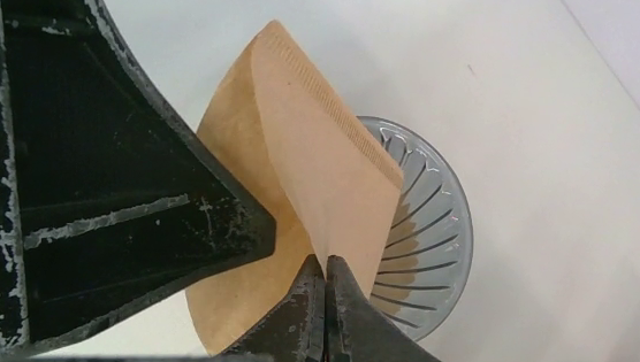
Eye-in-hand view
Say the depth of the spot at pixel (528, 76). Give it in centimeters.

roughly 52.2 centimeters

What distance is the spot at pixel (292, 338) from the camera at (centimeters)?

roughly 8.2 centimeters

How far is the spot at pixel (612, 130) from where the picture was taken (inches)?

roughly 21.8 inches

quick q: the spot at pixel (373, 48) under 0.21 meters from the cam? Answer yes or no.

no

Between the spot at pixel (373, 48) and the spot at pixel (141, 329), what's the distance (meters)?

roughly 0.303 meters

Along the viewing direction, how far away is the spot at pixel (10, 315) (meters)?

roughly 0.093 meters

